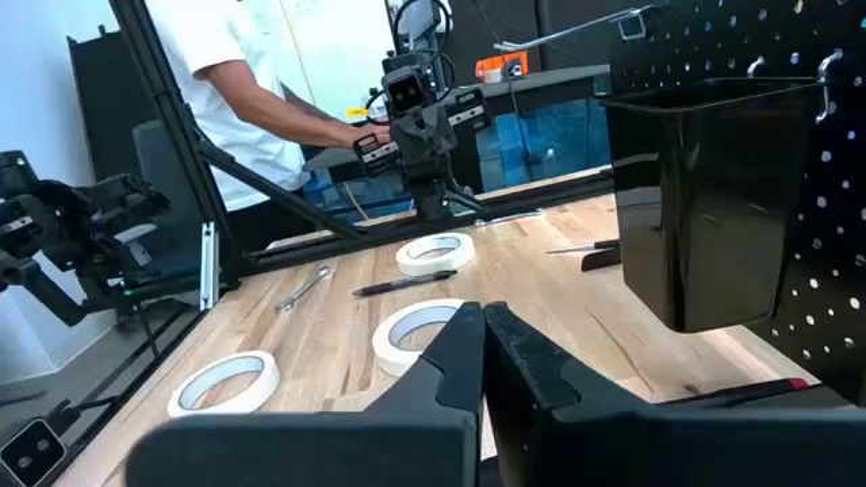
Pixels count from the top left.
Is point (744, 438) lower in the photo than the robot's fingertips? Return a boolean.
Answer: true
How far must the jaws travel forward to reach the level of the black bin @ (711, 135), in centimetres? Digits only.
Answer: 11.8
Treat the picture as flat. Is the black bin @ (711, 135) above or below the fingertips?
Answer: above
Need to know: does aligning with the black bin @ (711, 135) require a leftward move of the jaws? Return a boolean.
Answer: false
